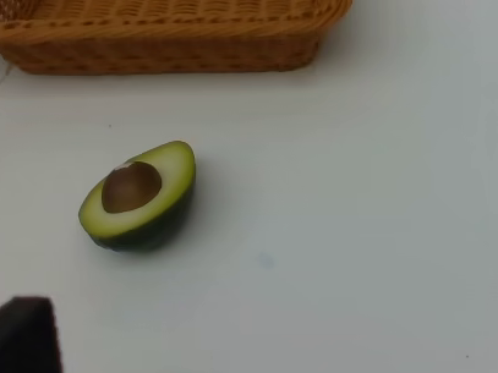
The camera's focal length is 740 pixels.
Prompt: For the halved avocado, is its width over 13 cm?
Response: no

